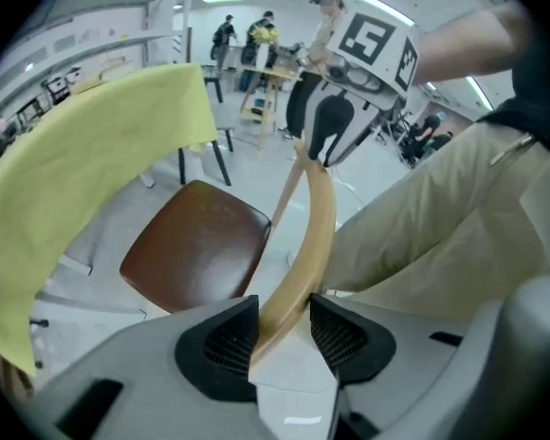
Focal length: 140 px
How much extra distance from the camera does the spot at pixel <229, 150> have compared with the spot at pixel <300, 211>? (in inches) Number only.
7.0
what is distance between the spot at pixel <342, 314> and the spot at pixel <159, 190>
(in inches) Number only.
50.1
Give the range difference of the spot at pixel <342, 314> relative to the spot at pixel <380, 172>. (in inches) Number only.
-77.7
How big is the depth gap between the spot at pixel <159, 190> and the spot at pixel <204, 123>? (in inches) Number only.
17.5
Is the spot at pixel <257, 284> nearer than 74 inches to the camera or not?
yes
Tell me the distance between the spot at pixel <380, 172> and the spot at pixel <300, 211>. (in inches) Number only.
77.5
